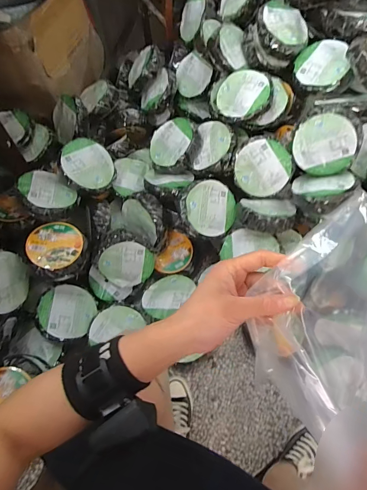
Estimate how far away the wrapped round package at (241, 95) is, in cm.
98.9
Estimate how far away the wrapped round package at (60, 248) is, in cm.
90.8
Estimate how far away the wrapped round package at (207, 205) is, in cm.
96.4
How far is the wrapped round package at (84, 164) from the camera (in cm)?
100.2
